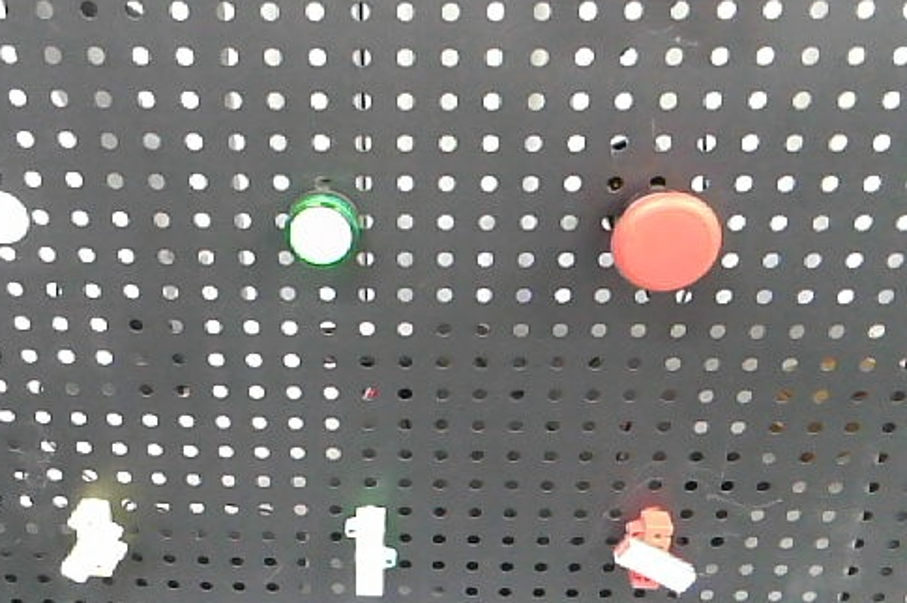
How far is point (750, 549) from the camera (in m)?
0.428
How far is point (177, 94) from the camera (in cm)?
33.8
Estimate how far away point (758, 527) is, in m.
0.422
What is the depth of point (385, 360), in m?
0.386
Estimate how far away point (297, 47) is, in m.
0.329
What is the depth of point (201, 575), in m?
0.442
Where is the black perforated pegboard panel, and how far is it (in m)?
(280, 306), 0.375 m
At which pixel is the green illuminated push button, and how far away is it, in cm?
(323, 229), 34.6 cm
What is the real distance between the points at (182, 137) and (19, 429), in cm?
16.2
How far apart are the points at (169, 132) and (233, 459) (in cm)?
14.9
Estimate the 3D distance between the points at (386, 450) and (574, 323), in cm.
10.0
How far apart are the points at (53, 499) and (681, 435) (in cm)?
28.7
